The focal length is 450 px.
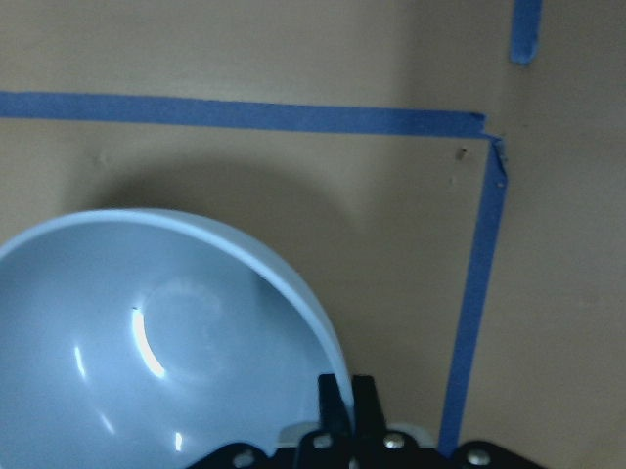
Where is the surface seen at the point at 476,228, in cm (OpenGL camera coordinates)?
(6.6, 0.2, -18.8)

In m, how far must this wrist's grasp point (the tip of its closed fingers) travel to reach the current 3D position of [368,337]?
0.05

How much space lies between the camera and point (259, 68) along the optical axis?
0.17 metres

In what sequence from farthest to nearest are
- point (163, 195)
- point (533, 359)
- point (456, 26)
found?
point (533, 359)
point (163, 195)
point (456, 26)

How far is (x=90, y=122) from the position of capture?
176 mm

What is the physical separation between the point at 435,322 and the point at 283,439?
0.08 metres

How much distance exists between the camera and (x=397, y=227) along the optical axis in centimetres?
18.8

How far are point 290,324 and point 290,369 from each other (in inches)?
0.79

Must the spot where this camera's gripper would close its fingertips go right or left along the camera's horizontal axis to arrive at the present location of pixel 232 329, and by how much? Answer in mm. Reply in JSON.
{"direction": "left", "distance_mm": 48}

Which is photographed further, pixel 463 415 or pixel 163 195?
pixel 463 415

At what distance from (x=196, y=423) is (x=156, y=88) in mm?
141

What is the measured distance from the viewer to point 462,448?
0.11 metres

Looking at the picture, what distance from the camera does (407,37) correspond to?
166 millimetres

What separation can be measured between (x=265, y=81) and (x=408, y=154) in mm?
62

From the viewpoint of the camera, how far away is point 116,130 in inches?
6.95

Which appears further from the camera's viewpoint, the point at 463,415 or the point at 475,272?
the point at 463,415

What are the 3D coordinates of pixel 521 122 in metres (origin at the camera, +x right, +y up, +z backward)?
(0.079, 0.043, -0.175)

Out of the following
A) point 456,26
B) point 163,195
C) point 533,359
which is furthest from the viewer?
point 533,359

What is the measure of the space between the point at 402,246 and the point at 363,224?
19 millimetres

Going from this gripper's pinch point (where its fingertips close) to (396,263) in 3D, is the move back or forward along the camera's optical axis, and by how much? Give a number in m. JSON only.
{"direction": "forward", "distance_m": 0.033}

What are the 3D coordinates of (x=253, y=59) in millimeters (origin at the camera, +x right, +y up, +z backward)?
(-24, 65, -168)

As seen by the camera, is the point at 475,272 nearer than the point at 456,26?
No

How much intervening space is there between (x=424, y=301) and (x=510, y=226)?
0.05 metres

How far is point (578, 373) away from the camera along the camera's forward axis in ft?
0.69

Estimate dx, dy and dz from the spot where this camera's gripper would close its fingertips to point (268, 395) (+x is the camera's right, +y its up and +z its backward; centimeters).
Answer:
(-3.3, -1.0, -3.2)

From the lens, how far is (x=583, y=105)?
0.568 feet

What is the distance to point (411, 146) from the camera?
178 millimetres
